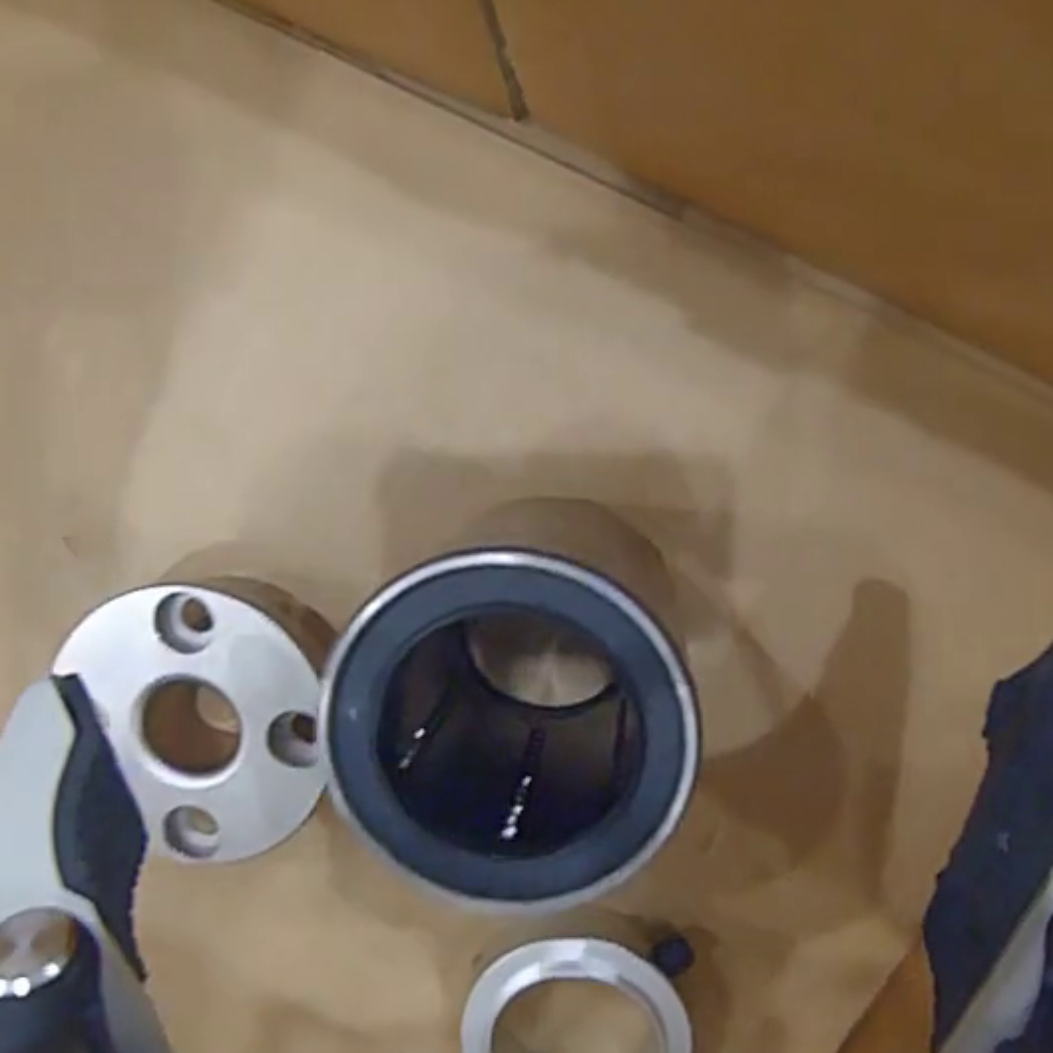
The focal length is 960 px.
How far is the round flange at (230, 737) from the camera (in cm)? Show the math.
Actual size: about 5.2 cm
Edges: (145, 590), (287, 837)
Apparent size = sqrt((287 - 145)^2 + (837 - 590)^2) = 285 px
Distance from the camera = focal length * actual size / apparent size = 960 * 5.2 / 285 = 17.5 cm
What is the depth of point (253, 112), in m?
0.169
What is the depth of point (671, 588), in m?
0.183
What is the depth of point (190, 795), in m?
0.179
